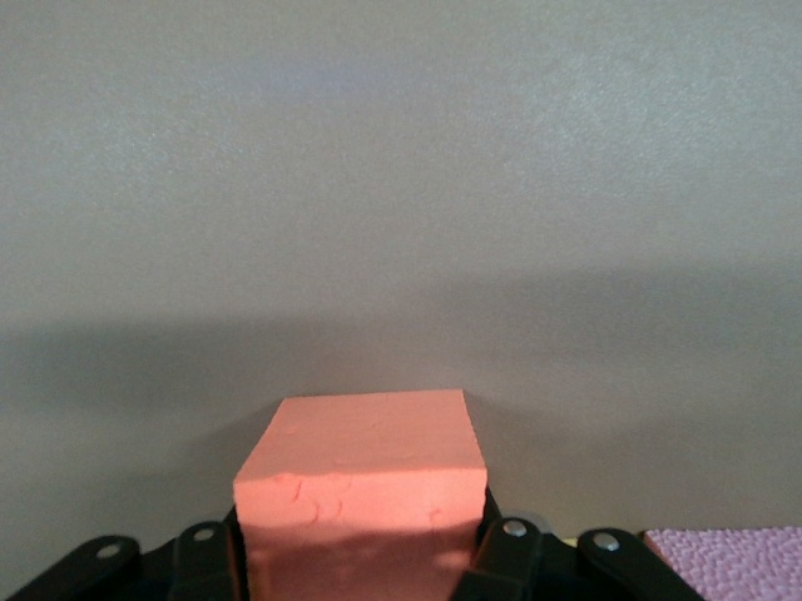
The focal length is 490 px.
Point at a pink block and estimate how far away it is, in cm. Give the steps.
Position in the image: (360, 487)
Edge pixels: (234, 495), (484, 495)
Size in pixels = 484 − 234 = 250 px
True size ≈ 6.0 cm
Depth = focal length × true size ÷ size in pixels = 490 × 6.0 ÷ 250 = 11.8 cm
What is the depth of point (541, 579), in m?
0.10
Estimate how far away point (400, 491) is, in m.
0.12
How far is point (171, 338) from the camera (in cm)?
16.8
